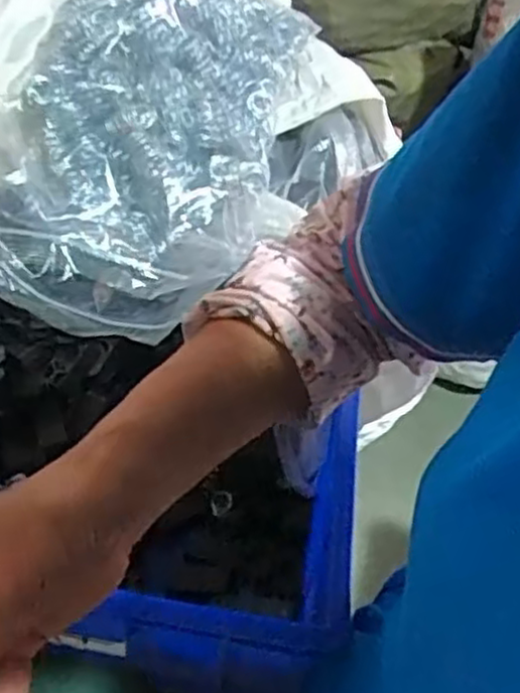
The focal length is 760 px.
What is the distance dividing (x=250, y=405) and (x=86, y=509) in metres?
0.092

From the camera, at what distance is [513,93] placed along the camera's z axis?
0.794 ft

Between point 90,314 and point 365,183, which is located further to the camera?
point 90,314

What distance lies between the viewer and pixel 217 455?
34.9cm

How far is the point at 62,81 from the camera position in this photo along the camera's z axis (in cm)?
43.3

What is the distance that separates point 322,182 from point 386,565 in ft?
3.583

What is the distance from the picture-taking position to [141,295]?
0.465m

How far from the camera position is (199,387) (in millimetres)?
329

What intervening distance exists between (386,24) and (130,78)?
121.0cm

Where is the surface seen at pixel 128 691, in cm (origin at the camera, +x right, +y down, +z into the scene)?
(-8.6, 22.7, 48.9)

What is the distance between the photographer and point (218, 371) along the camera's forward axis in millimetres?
335

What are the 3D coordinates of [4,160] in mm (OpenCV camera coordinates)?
(-153, -111, 455)

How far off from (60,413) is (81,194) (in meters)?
0.159

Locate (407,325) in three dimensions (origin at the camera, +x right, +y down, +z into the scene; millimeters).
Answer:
(65, -9, 339)

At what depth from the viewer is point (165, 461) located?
0.325 metres

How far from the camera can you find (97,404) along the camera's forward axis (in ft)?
1.749

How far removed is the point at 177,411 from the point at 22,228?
175 millimetres

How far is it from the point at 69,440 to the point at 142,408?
9.38 inches

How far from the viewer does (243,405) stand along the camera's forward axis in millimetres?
348

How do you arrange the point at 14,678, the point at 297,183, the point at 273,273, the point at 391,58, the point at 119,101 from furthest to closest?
1. the point at 391,58
2. the point at 297,183
3. the point at 119,101
4. the point at 273,273
5. the point at 14,678

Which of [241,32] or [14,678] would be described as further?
[241,32]

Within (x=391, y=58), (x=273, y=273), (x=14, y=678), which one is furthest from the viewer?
(x=391, y=58)
